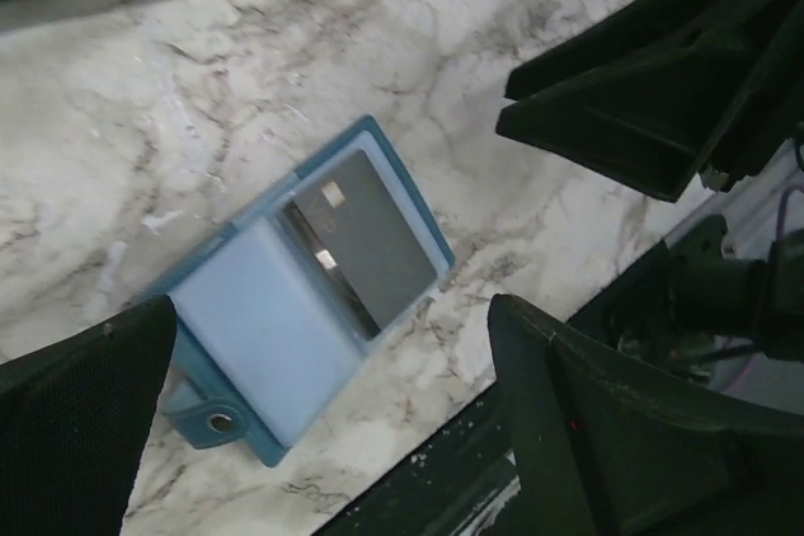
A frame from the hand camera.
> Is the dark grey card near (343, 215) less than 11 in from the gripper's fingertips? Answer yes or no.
yes
